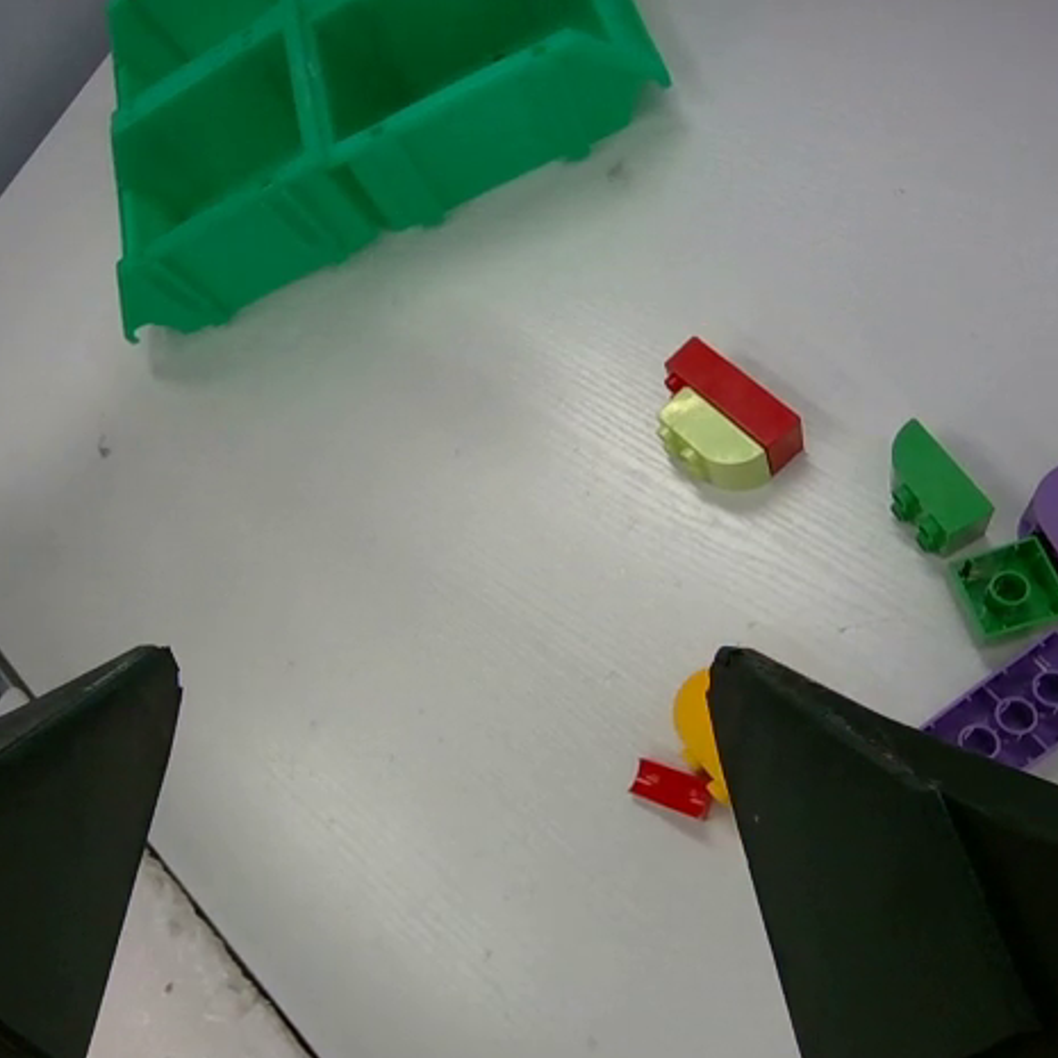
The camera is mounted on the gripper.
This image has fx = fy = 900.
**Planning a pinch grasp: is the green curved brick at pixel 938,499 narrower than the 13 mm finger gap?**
No.

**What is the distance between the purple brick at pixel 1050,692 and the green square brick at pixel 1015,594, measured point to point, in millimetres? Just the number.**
38

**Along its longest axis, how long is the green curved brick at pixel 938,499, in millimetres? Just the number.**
44

